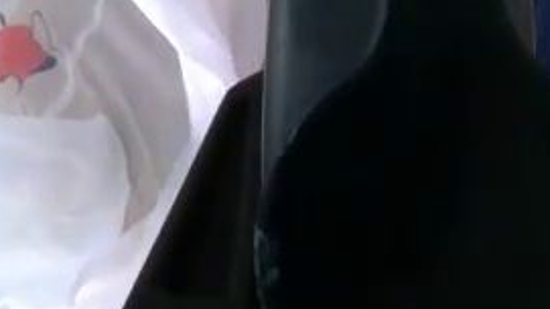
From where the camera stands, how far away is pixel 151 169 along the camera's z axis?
35.5 cm

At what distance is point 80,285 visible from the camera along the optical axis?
309 millimetres

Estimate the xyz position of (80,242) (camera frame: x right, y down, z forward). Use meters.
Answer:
(-0.096, 0.043, 0.339)

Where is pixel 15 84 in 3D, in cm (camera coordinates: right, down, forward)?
(-15.5, -4.3, 40.9)

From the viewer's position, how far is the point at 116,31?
380 mm

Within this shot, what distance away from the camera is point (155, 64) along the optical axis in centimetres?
35.7

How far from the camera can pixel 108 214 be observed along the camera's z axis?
1.150 feet

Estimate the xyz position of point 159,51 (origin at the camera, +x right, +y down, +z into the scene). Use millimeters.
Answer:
(-60, -55, 355)

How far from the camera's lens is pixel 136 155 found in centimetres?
36.2

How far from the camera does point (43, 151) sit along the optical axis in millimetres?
372

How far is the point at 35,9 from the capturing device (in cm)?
40.4

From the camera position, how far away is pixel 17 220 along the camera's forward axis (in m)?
0.359
